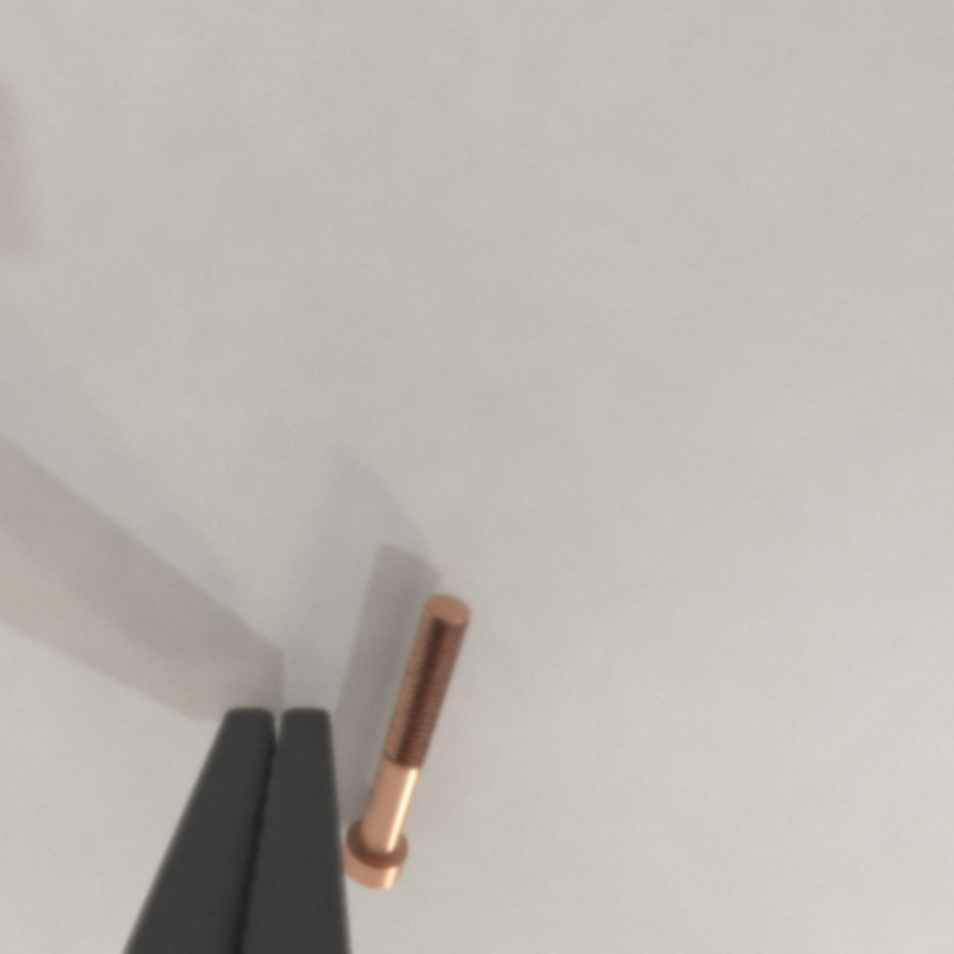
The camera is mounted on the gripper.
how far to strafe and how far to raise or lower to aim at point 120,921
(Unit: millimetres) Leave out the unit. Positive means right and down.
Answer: -23, +34
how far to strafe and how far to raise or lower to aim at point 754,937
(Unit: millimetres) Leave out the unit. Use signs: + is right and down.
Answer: +62, +38
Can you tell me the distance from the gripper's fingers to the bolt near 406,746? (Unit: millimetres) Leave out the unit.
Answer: 14
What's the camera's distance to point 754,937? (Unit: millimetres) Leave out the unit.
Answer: 118
